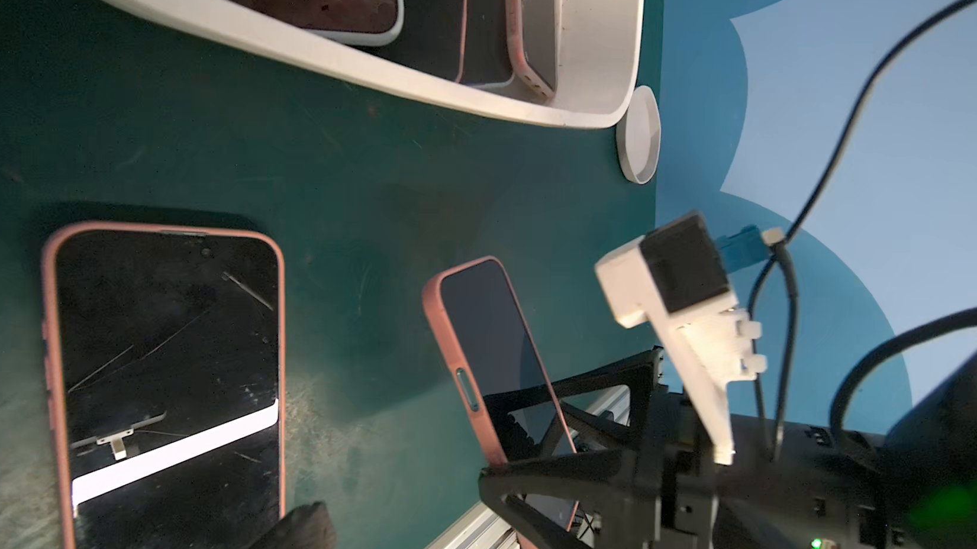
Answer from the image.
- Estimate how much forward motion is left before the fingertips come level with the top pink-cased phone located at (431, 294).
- 10.3 centimeters
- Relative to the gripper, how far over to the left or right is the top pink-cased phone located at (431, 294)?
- left: 4.5 centimeters
